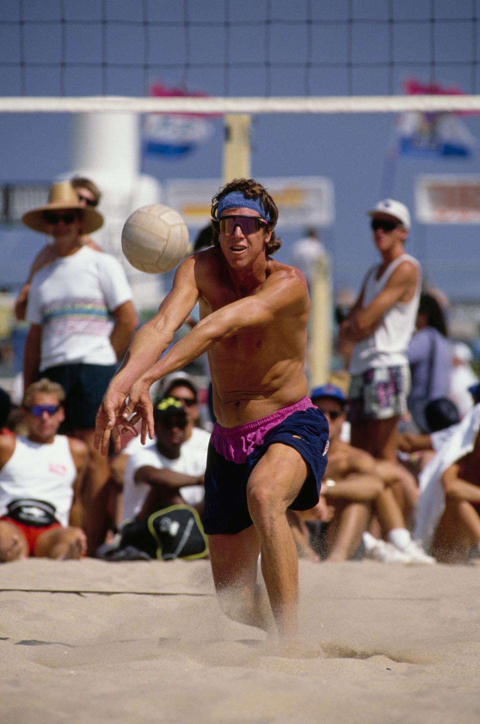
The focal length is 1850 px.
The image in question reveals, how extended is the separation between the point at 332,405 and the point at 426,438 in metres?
1.95

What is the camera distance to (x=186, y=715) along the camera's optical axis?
182 inches

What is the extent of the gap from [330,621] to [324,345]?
41.5ft

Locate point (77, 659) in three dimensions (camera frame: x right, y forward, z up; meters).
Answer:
(-0.54, 6.20, -1.00)

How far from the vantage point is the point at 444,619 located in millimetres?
7863

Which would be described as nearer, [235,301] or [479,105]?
[235,301]

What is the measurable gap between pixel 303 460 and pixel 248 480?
23 cm

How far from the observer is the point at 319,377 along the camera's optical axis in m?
19.3

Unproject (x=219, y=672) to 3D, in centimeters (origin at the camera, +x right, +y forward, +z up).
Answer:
(-6, 545, -91)

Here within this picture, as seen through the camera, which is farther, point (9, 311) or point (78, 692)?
point (9, 311)

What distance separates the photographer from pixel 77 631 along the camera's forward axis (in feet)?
24.4

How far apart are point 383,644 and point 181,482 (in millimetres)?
4514

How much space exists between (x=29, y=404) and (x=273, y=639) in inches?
182

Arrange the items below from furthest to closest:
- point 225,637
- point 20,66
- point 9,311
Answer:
point 9,311, point 20,66, point 225,637

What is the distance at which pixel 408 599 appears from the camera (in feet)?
28.6

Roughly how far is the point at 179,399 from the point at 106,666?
6329 millimetres

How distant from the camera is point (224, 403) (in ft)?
24.0

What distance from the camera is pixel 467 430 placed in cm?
1159

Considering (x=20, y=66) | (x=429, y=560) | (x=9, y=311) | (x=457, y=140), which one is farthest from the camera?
(x=457, y=140)

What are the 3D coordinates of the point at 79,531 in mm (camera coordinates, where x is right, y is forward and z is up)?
(-917, 10594, -971)

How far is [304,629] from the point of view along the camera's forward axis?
7.20 meters

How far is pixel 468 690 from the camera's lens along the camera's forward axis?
17.1 ft

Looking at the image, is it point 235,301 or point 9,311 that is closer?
point 235,301
